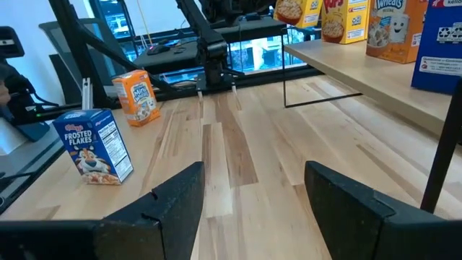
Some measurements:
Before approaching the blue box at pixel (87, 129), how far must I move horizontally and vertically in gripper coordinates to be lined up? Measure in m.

It's 0.230m to the left and 0.065m down in the gripper's frame.

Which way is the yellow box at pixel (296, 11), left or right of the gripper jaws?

right

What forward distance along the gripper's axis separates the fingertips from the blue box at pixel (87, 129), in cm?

22.6cm from the fingertips.

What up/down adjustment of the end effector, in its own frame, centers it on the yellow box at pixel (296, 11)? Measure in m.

It's 0.105m up in the gripper's frame.

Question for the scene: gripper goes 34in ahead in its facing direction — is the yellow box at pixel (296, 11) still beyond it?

no

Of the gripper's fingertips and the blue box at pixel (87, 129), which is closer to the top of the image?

The blue box at pixel (87, 129) is closer to the top edge than the gripper's fingertips.

